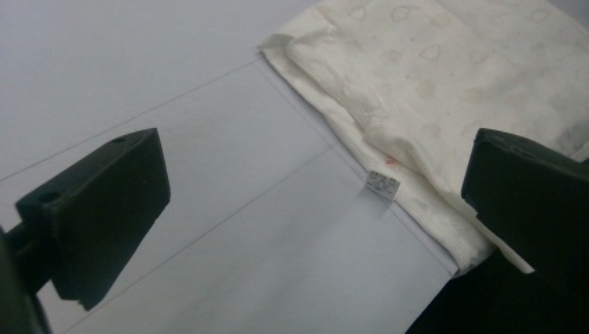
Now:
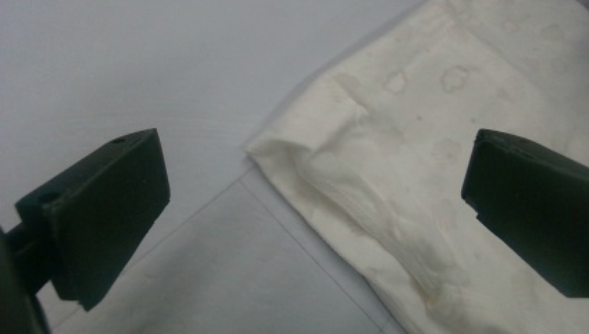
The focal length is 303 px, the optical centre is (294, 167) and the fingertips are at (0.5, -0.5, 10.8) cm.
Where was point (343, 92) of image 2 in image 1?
[321, 16]
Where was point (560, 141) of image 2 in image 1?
[477, 56]
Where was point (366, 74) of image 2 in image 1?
[336, 5]
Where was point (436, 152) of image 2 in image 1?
[383, 56]
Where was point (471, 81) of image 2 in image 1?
[412, 15]
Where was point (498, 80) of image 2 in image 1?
[431, 14]
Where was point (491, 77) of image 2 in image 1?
[426, 12]
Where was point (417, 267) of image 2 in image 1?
[358, 113]
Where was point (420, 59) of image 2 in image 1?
[377, 0]
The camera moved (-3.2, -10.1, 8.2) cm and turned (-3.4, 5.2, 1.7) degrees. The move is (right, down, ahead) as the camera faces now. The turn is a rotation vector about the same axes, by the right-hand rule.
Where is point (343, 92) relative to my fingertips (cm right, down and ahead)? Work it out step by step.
Same point in image 1: (321, 16)
Lens distortion: small
With the camera's turn undone = (321, 16) rotated by (3.4, -5.2, -1.7) degrees = (289, -7)
Shift in y = -7 - 92 = -99 px
Pixels from centre = -7 - 167 = -174 px
Depth = (focal length · move down - pixels from centre · move ahead) / shift = (303 · (-10.1) - (-174) · 8.2) / (-99) = (-3060.3 - (-1426.8)) / (-99) = -1633.5 / (-99) = 16.5 cm
Right of the camera = (x - centre x) · depth / focal length = (343 - 294) · 16.5 / 303 = 2.7 cm
Down from the camera = (y - centre y) · depth / focal length = (92 - 167) · 16.5 / 303 = -4.1 cm
From the fingertips = (right, down, depth) - fingertips = (2.7, -4.1, 16.5) - (0.5, -0.5, 10.8) = (2.2, -3.6, 5.7) cm
Between the fingers? no
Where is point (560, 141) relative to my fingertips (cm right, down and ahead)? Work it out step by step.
Same point in image 1: (477, 56)
Lens distortion: small
With the camera's turn undone = (477, 56) rotated by (3.4, -5.2, -1.7) degrees = (442, 36)
Shift in x = 442 - 560 = -118 px
Pixels from centre = 442 - 294 = 148 px
Depth = (focal length · move right - pixels from centre · move ahead) / shift = (303 · (-3.2) - 148 · 8.2) / (-118) = (-969.6 - 1213.6) / (-118) = -2183.2 / (-118) = 18.5 cm
Right of the camera ≈ 16.5 cm
Down from the camera ≈ -1.6 cm
From the fingertips = (right, down, depth) - fingertips = (16.5, -1.6, 18.5) - (0.5, -0.5, 10.8) = (16.0, -1.1, 7.7) cm
Between the fingers? no
